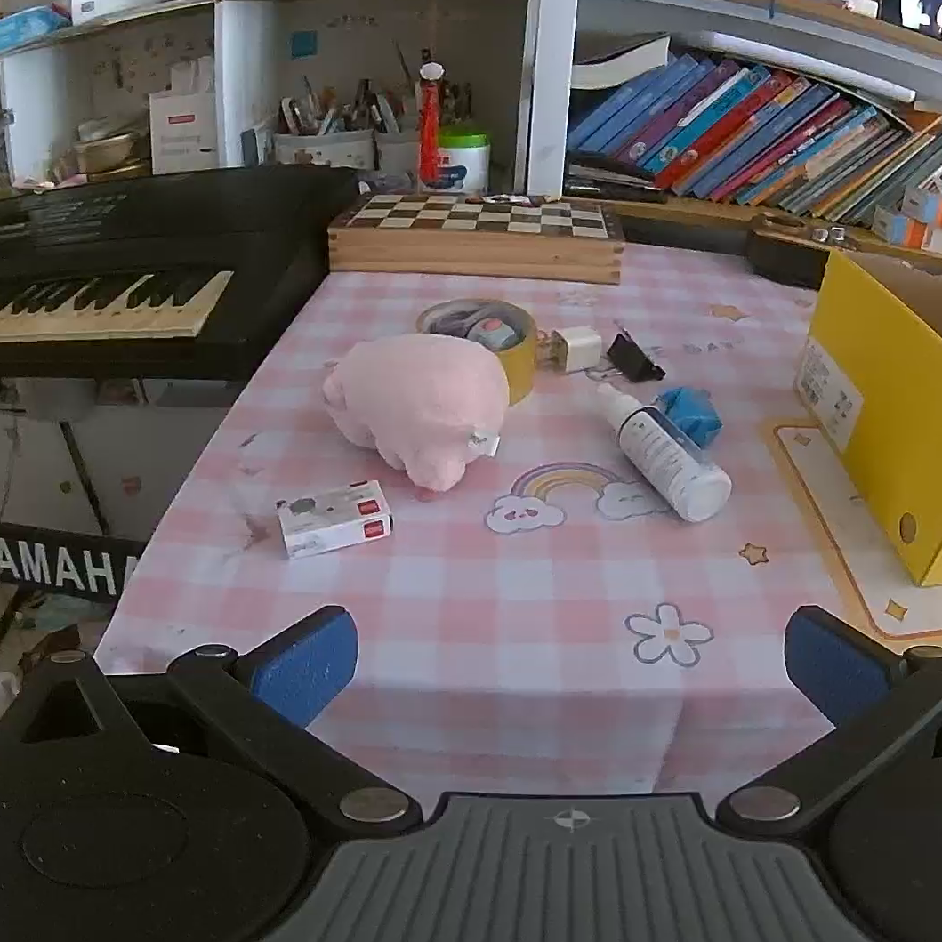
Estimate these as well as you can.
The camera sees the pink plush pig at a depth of 0.325 meters.
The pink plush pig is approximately 0.076 meters in width.
